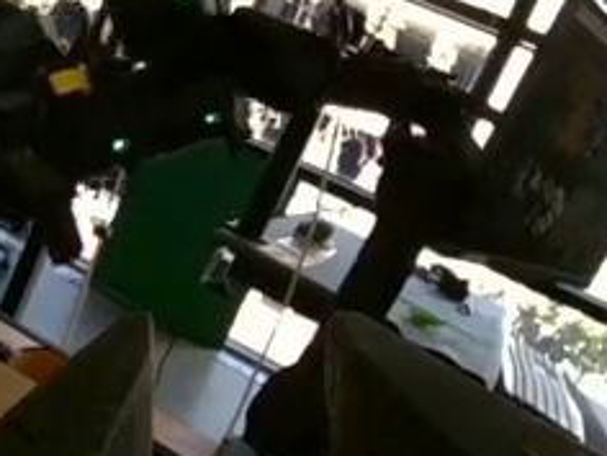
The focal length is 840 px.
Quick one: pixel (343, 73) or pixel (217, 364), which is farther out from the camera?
pixel (217, 364)
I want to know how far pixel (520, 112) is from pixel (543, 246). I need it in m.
0.30 meters
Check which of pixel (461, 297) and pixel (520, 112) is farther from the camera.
pixel (461, 297)
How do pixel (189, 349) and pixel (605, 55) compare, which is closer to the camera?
pixel (605, 55)
